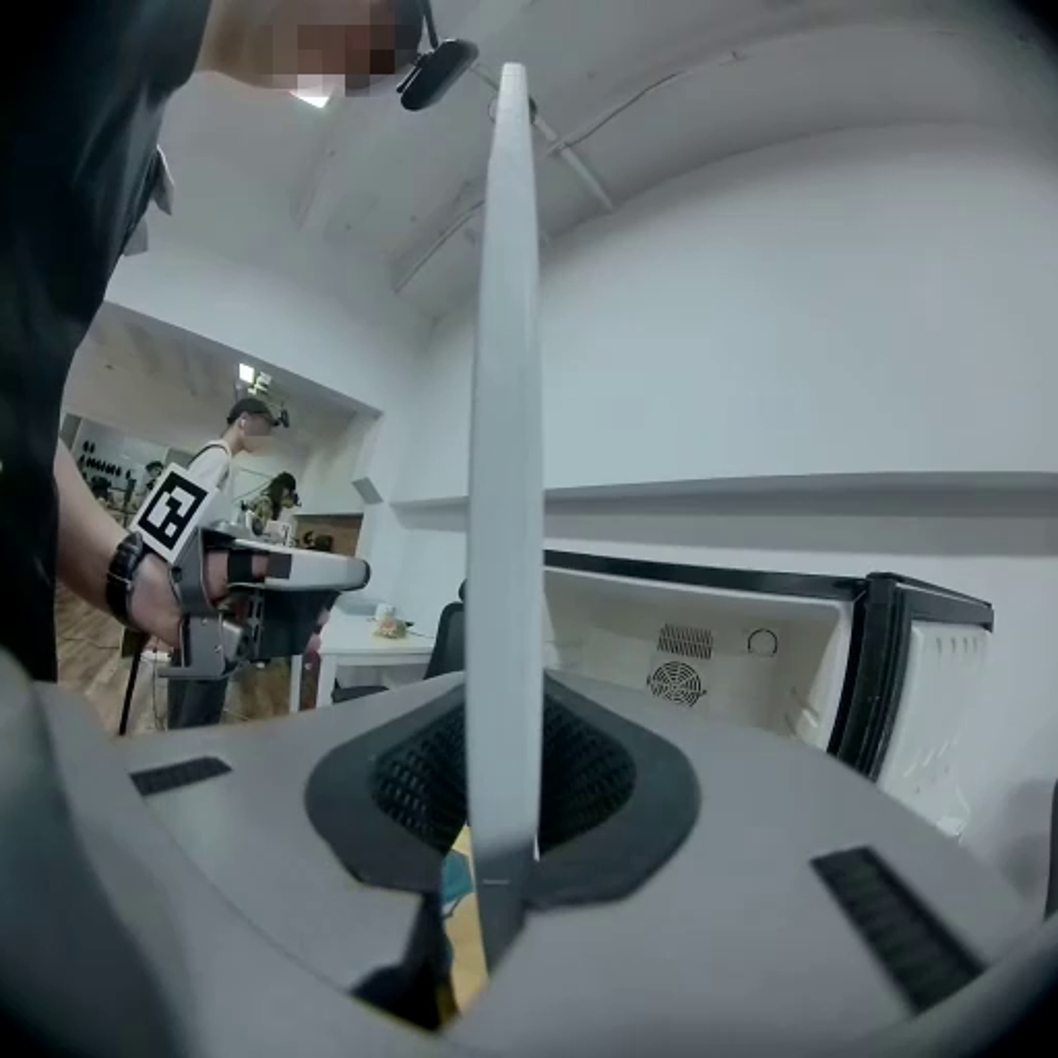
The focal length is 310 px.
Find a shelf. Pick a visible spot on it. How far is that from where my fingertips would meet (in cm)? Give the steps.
Where the fingertips would meet: at (493, 667), depth ≈ 10.7 cm
Shelf: at (505, 478), depth ≈ 6.8 cm
Forward = object depth − fingertip depth = 6.8 − 10.7 = -3.9 cm
Right of the fingertips ≈ 0.5 cm
Down from the fingertips ≈ -6.2 cm
Straight-line distance = √(forward² + right² + down²) = √((-3.9)² + 0.5² + (-6.2)²) = 7.3 cm
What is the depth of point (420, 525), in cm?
195.2
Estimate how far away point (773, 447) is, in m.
0.598
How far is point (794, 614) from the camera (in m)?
0.244
